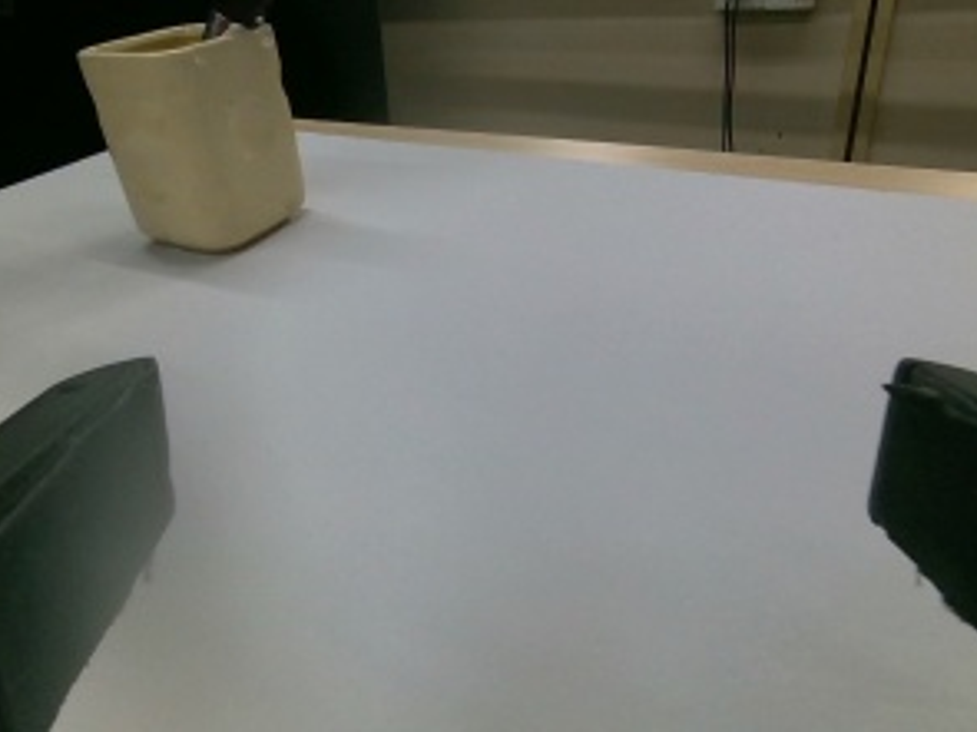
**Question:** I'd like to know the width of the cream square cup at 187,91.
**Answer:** 9.6 centimetres

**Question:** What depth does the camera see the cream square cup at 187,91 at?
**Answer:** 35.0 centimetres

